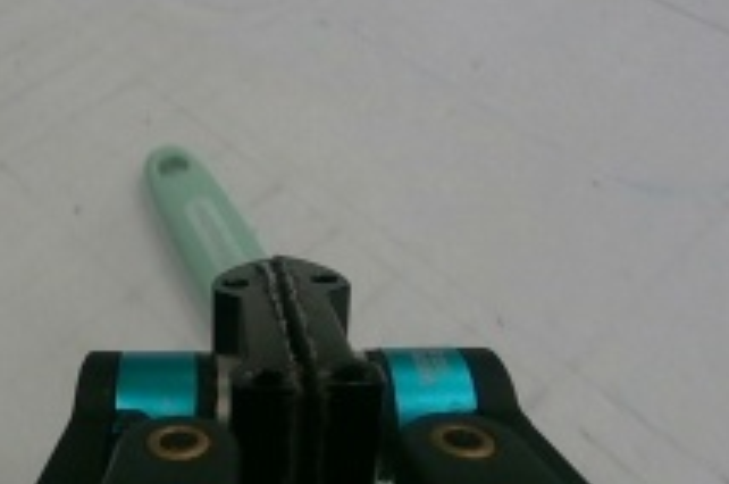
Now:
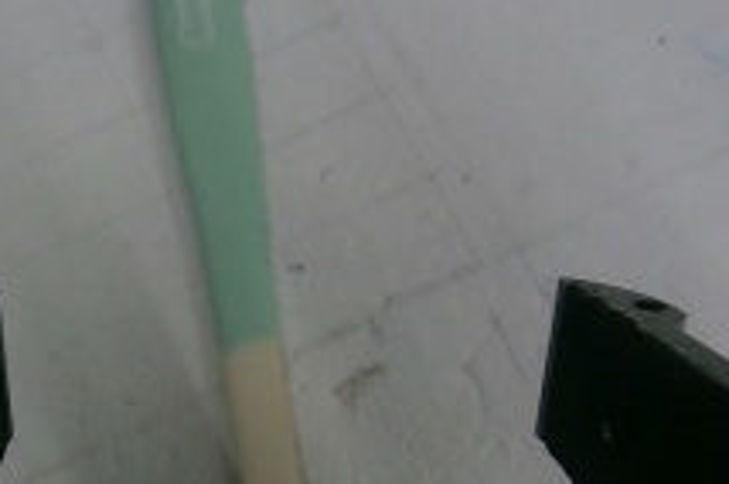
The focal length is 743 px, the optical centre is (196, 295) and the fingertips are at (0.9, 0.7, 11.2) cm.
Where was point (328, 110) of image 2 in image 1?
[361, 299]
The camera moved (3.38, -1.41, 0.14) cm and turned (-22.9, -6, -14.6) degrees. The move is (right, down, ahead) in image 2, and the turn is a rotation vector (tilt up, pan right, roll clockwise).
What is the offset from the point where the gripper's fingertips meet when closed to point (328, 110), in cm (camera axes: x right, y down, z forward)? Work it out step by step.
Match in image 1: (361, 299)
Lens distortion: small
Corrected for the turn = (361, 299) rotated by (22.9, 6, 14.6) degrees = (493, 43)
Shift in x = 493 - 328 = 165 px
Pixels from centre = 493 - 196 = 297 px
Depth = (focal length * move right - pixels from centre * move ahead) / shift = (743 * 3.38 - 297 * 0.14) / 165 = (2511.34 - 41.58) / 165 = 2469.76 / 165 = 15.0 cm
Right of the camera = (x - centre x) * depth / focal length = (328 - 196) * 15.0 / 743 = 2.7 cm
Down from the camera = (y - centre y) * depth / focal length = (110 - 295) * 15.0 / 743 = -3.7 cm
From the fingertips = (right, down, depth) - fingertips = (2.7, -3.7, 15.0) - (0.9, 0.7, 11.2) = (1.8, -4.4, 3.8) cm
Between the fingers? no
